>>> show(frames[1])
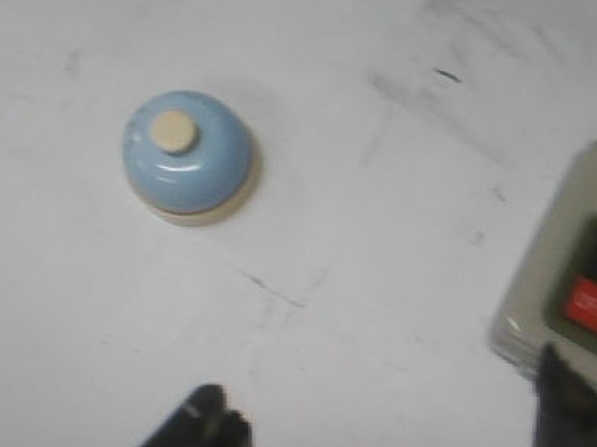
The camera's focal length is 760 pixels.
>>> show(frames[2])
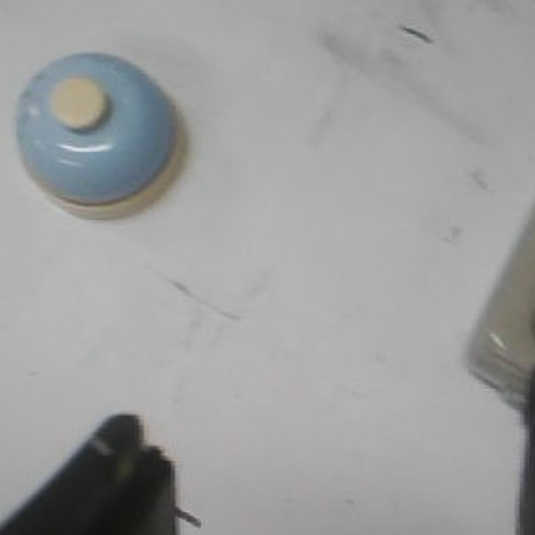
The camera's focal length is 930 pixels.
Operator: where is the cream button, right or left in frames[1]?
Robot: Left
